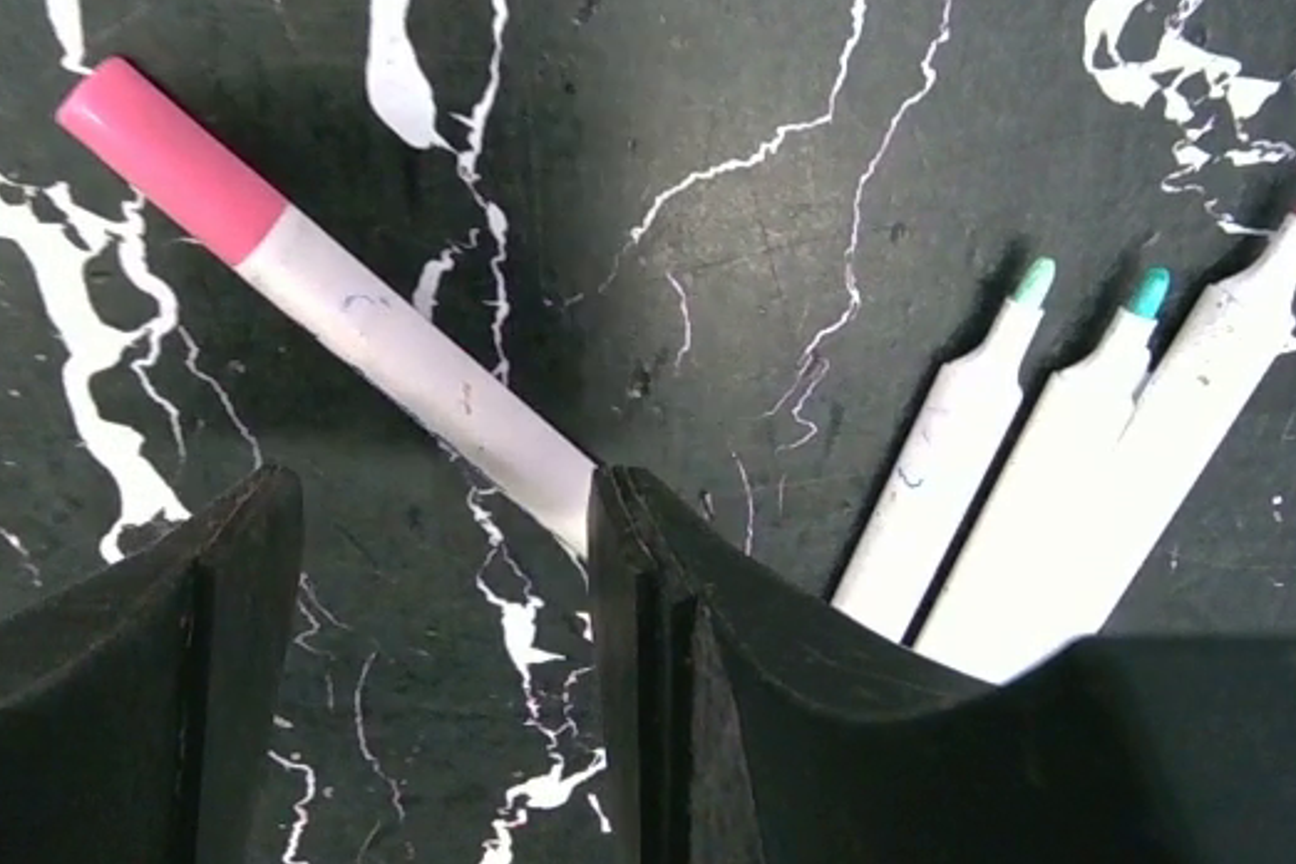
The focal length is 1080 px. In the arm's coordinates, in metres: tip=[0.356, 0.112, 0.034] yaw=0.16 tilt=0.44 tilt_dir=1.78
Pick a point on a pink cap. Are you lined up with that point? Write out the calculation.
Pink cap: at (122, 117)
Spot straight below the gripper: (445, 436)
Gap right in the picture ≈ -0.041 m
Gap up in the picture ≈ 0.048 m
Picture right, in the arm's axes = (cos(yaw), sin(yaw)) = (cos(0.16), sin(0.16)) = (0.987, 0.159)
Picture up, in the arm's axes = (-sin(yaw), cos(yaw)) = (-0.159, 0.987)
Move = gap right · picture right + gap up · picture up = -0.041 · (0.987, 0.159) + 0.048 · (-0.159, 0.987) = (-0.048, 0.041) m
Target = tip + move = (0.356, 0.112) + (-0.048, 0.041) = (0.308, 0.153) m
Distance to move = √((-0.048)² + 0.041²) = 0.063 m
Lined up (within 0.02 m)? 0.063 ≥ 0.02, so no
